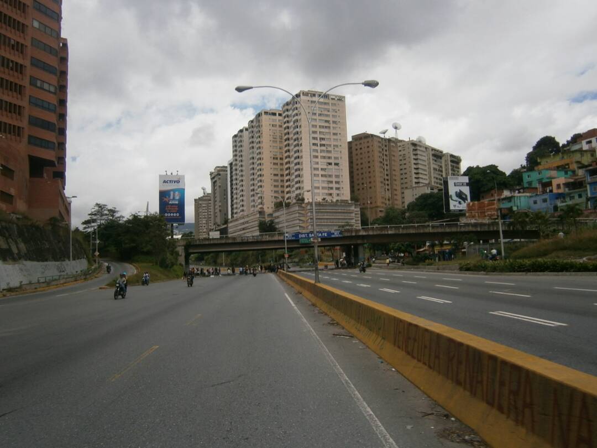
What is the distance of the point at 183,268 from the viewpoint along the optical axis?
7944 centimetres

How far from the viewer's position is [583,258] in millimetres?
33906

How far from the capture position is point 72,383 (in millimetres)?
6461

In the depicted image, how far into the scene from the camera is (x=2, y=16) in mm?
54469

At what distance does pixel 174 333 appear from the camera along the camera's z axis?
11.1 m

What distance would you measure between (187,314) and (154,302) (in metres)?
6.93

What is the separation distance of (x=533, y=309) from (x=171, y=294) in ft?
68.1

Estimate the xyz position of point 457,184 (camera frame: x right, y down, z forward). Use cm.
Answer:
(2007, -497, 5716)

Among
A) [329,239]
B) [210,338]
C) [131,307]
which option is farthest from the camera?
[329,239]

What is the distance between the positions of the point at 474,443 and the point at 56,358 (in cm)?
747

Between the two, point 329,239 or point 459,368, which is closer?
point 459,368

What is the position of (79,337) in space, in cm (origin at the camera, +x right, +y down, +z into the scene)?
(-528, 272, 1095)

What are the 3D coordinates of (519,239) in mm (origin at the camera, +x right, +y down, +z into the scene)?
(32745, 2330, 67188)

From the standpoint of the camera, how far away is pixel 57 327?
505 inches

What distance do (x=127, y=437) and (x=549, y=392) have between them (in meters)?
3.75

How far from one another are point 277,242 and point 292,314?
5867 centimetres

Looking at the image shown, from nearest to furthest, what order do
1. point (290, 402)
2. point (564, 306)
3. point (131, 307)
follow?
point (290, 402) → point (564, 306) → point (131, 307)

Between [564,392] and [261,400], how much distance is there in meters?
3.42

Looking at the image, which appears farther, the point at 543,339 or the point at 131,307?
the point at 131,307

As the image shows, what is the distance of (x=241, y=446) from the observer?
13.7 ft

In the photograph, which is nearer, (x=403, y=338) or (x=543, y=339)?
(x=403, y=338)

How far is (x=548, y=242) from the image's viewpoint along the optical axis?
41.2 meters

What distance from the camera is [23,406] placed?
5461mm
